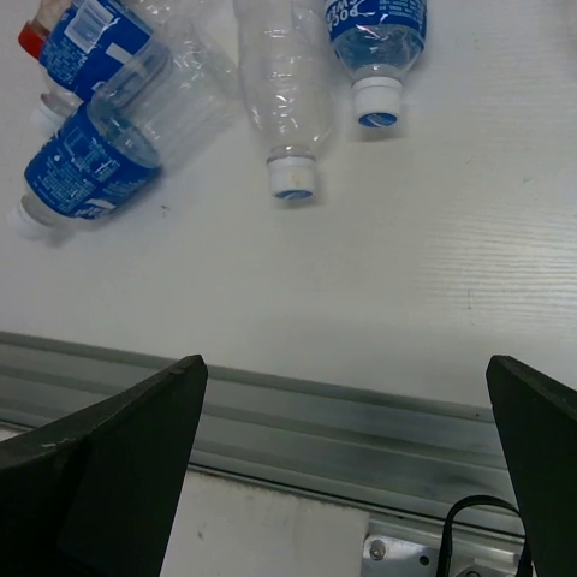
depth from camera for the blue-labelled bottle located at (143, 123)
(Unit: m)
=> It's 0.379 m away.
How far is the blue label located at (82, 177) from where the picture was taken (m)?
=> The depth is 0.325 m.
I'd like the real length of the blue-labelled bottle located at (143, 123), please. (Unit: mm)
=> Somewhere around 207 mm.
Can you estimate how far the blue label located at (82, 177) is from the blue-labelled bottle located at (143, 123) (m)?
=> 0.081 m or so.
